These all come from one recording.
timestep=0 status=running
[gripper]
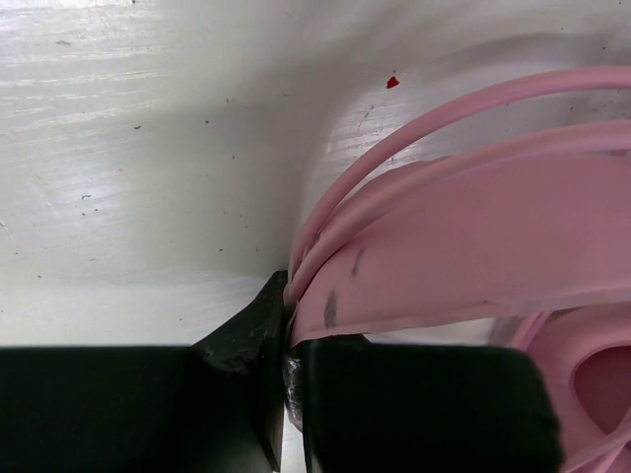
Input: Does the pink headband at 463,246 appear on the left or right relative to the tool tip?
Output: The pink headband at 463,246? right.
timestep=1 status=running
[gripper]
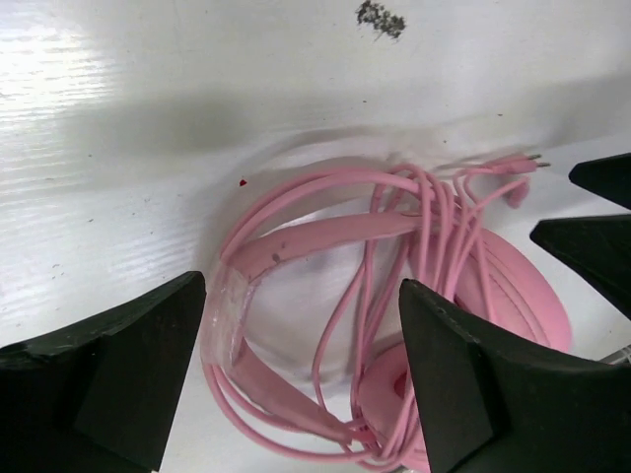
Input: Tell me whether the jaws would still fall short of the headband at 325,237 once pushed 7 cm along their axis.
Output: No.
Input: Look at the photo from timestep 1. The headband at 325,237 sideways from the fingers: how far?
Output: 1.1 cm to the right, approximately.
